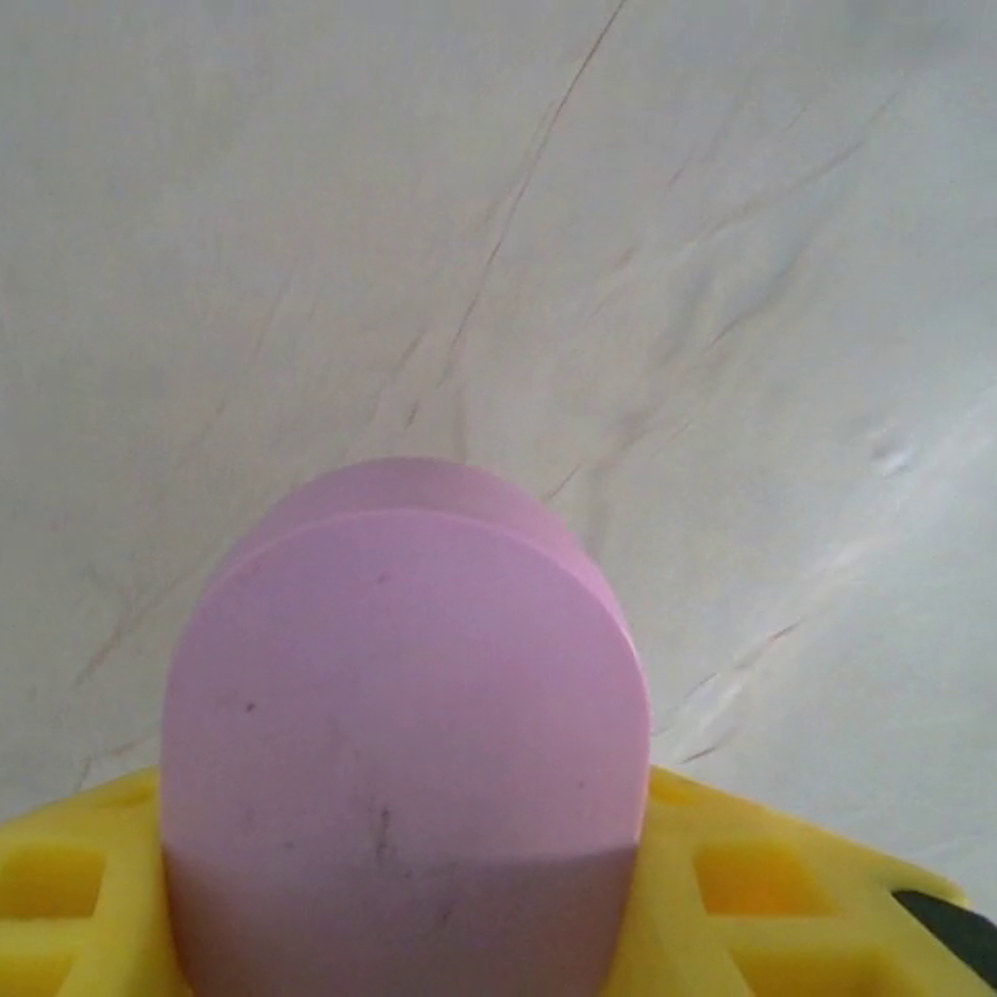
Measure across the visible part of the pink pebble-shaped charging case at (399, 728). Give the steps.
Actual size: about 3.9 cm
Opposite edges: (165, 728), (647, 728)
Size in the image = 647 - 165 = 482 px
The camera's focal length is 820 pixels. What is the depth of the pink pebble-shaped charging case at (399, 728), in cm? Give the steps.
Depth = focal length * actual size / size in the image = 820 * 3.9 / 482 = 6.6 cm
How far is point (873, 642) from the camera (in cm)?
15.3
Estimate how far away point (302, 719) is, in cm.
6.4
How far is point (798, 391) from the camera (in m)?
0.151
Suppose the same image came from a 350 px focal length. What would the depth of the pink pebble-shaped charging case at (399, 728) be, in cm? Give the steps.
Depth = focal length * actual size / size in the image = 350 * 3.9 / 482 = 2.8 cm
